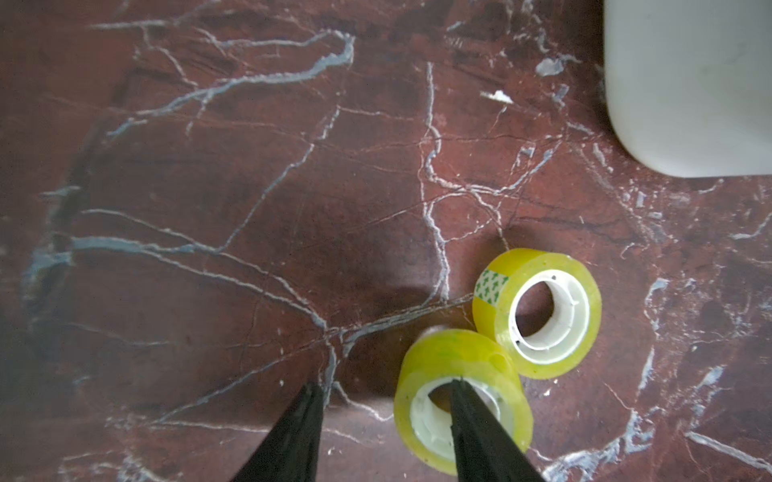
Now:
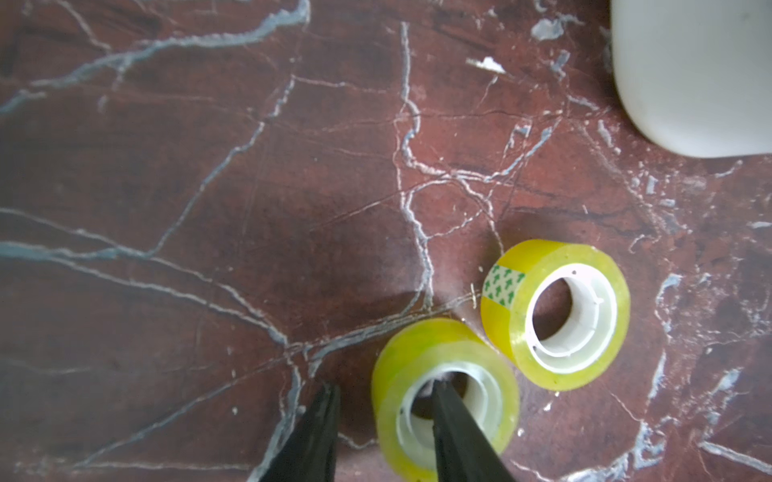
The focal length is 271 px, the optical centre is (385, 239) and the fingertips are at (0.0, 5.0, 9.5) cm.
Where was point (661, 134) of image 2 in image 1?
[646, 157]
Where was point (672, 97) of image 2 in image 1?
[653, 127]
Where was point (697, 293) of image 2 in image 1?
[682, 296]
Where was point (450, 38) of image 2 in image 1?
[467, 75]
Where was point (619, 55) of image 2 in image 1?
[610, 90]
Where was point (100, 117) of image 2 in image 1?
[187, 139]
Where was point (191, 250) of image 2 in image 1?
[252, 247]
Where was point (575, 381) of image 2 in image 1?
[553, 371]
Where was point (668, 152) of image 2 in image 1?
[654, 172]
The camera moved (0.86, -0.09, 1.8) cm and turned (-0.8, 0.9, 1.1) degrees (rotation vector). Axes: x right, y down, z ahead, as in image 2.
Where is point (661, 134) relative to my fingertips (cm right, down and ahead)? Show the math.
Same point in image 1: (646, 157)
Lens distortion: small
With the camera's turn undone = (646, 157) rotated by (0.8, -0.9, -1.1) degrees = (637, 149)
Parallax in x = 637 − 661 = -24 px
Pixels from centre = 637 − 385 = 252 px
Depth = (focal length × move right − pixels from centre × move ahead) ÷ parallax = (271 × 0.86 − 252 × 1.8) ÷ (-24) = (233.06 − 453.6) ÷ (-24) = -220.54 ÷ (-24) = 9.2 cm
Right of the camera ≈ 9.4 cm
Down from the camera ≈ -3.4 cm
From the fingertips = (right, down, depth) − fingertips = (9.4, -3.4, 9.2) − (0.0, 5.0, 9.5) = (9.4, -8.4, -0.3) cm
Is that point where the fingertips would close? no
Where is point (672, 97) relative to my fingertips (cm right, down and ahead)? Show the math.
Same point in image 1: (653, 127)
Lens distortion: small
With the camera's turn undone = (653, 127) rotated by (0.8, -0.9, -1.1) degrees = (644, 119)
Parallax in x = 644 − 672 = -28 px
Pixels from centre = 644 − 385 = 259 px
Depth = (focal length × move right − pixels from centre × move ahead) ÷ parallax = (271 × 0.86 − 259 × 1.8) ÷ (-28) = (233.06 − 466.2) ÷ (-28) = -233.14 ÷ (-28) = 8.3 cm
Right of the camera ≈ 8.9 cm
Down from the camera ≈ -4.1 cm
From the fingertips = (right, down, depth) − fingertips = (8.9, -4.1, 8.3) − (0.0, 5.0, 9.5) = (8.9, -9.1, -1.2) cm
Is that point where the fingertips would close? no
